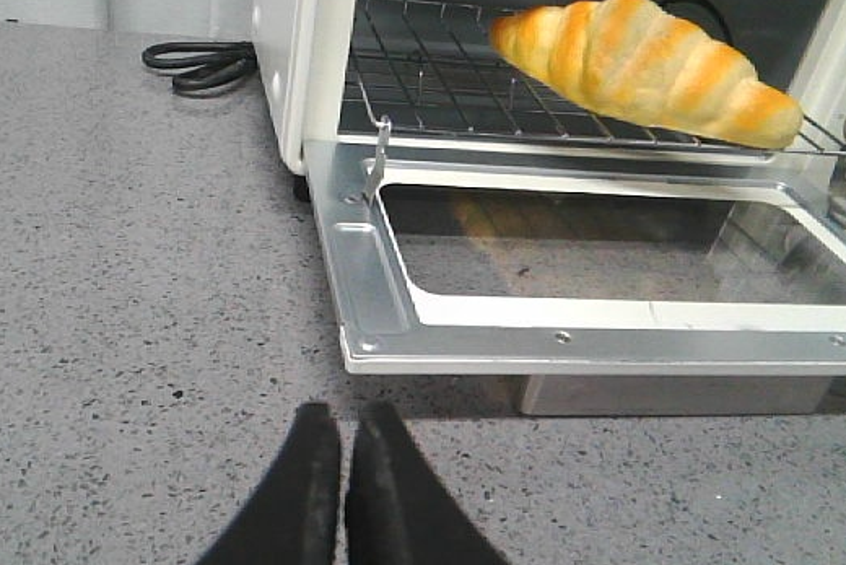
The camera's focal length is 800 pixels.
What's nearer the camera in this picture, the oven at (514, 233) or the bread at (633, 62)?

The bread.

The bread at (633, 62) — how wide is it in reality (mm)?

I'd put it at 54 mm.

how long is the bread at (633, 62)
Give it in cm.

around 15.1 cm

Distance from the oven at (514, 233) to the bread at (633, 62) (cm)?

Roughly 10.7 cm in a straight line.

